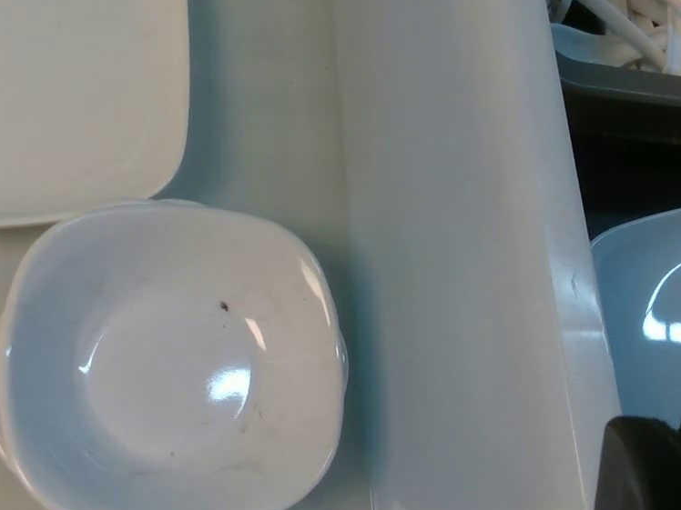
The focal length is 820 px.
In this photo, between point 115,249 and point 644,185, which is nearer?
point 115,249

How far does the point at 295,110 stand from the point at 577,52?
14.8 centimetres

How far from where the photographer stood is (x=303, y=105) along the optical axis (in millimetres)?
411

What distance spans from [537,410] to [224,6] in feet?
0.873

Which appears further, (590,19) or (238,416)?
(590,19)

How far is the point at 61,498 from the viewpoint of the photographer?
27.7 centimetres

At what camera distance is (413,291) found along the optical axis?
1.094 ft

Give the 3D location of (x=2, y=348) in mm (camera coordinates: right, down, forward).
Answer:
(-119, 33, 292)

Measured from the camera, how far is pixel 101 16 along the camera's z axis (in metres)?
0.378

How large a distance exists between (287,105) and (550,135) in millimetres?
170

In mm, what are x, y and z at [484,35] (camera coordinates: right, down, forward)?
(51, -77, 290)

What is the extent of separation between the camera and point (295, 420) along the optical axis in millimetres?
325

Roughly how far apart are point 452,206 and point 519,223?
0.140ft

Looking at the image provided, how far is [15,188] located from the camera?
33.7cm

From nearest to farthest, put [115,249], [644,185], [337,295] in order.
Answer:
[115,249]
[337,295]
[644,185]

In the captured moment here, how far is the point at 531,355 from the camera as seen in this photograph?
0.257 meters

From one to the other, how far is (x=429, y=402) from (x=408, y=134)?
11.1 cm

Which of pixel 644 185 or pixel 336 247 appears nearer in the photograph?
pixel 336 247

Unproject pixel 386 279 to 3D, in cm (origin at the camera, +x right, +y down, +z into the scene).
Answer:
(2.0, 1.1, 35.8)

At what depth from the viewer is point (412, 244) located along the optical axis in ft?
1.104

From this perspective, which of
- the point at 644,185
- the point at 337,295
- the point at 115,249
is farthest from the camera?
the point at 644,185

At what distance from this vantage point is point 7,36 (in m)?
0.363

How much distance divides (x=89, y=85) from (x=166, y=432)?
156 mm
